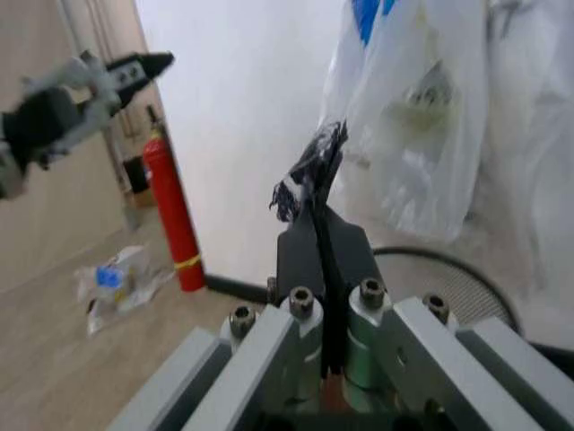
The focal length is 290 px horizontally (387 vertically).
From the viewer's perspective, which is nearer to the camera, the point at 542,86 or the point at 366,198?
the point at 542,86

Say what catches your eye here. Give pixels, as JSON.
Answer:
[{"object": "garbage bag", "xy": [421, 116]}]

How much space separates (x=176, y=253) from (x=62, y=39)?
139.8 centimetres

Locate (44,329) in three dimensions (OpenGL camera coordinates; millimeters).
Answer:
(-980, -344, -1184)

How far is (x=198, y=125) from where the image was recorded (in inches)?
32.89

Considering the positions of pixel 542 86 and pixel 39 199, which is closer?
pixel 542 86

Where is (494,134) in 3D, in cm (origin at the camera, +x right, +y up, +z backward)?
(25.8, 7.7, -35.1)

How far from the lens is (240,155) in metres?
0.768

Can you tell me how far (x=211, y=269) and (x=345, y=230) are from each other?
96.7 centimetres

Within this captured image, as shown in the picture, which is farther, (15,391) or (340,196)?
(15,391)

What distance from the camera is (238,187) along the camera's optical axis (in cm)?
81.3

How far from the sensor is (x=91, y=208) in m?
1.897

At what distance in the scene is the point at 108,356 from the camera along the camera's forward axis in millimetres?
934

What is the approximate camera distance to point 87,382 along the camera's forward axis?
857 millimetres

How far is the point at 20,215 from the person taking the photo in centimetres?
165.5

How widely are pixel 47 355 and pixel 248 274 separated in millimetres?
788

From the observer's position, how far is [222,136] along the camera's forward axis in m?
0.787

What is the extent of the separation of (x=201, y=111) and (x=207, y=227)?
29.0 centimetres
